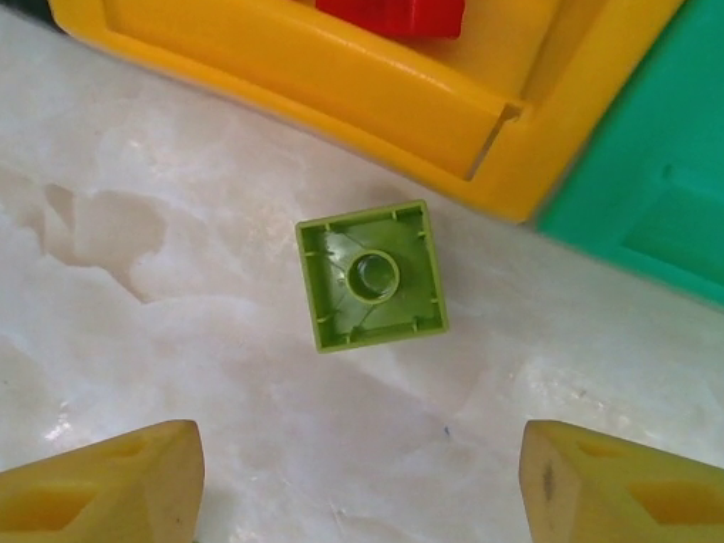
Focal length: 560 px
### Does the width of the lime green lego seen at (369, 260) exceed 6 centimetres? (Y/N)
N

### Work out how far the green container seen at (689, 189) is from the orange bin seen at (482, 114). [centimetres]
4.1 centimetres

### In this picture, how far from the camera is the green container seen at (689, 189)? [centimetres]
10.4 centimetres

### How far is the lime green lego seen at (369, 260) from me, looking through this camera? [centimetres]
13.6 centimetres

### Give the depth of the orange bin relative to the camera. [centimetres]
11.1 centimetres

